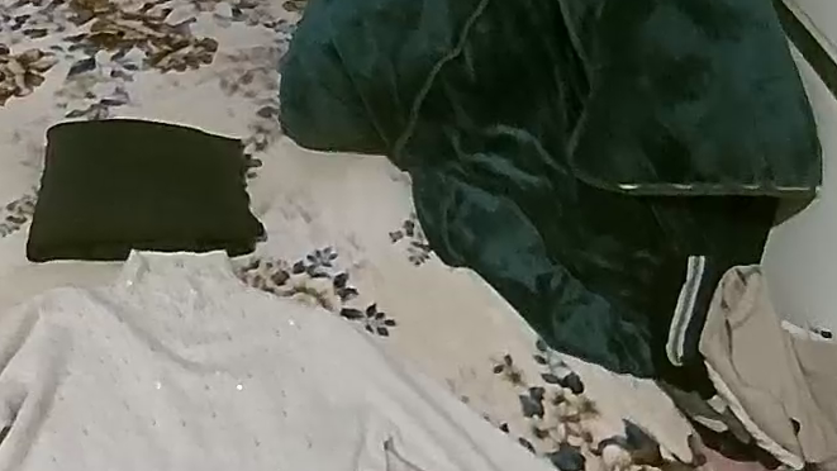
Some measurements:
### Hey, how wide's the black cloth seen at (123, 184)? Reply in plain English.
Maybe 0.30 meters.

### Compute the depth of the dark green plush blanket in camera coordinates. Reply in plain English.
I'd say 1.11 meters.

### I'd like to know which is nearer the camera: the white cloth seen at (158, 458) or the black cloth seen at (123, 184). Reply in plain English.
Should be the white cloth.

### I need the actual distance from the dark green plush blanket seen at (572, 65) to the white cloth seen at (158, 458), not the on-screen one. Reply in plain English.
Approximately 0.84 meters.

